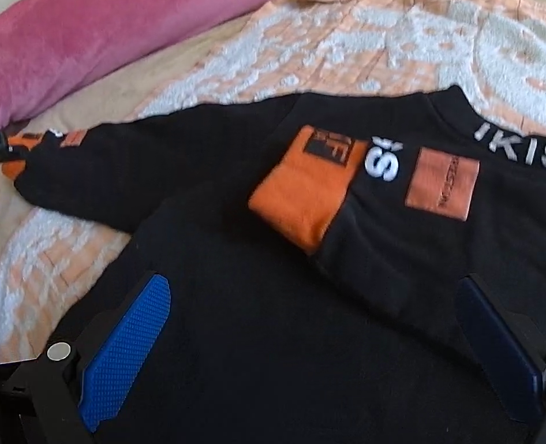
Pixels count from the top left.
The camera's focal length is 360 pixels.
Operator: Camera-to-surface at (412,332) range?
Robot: The depth is 16.6 centimeters.
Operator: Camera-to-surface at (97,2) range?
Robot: The depth is 43.6 centimeters.
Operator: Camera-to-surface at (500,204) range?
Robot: The depth is 18.7 centimeters.
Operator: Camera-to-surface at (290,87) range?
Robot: The depth is 33.4 centimeters.
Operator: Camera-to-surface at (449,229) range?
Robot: The depth is 19.0 centimeters.
